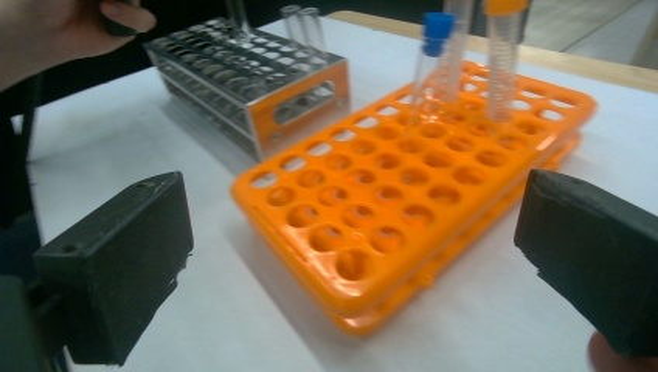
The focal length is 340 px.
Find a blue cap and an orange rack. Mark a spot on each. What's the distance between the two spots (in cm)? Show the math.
Blue cap: pixel (439, 20), depth: about 17.5 cm
Orange rack: pixel (368, 205), depth: about 19.2 cm
Offset across the image: about 10.4 cm
Depth offset = 19.2 - 17.5 = 1.7 cm
Distance = sqrt(offset across the image^2 + depth offset^2) = sqrt(10.4^2 + 1.7^2) = 10.5 cm
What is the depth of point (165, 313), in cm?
21.0
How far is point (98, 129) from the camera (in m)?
0.402
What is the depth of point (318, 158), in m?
0.227
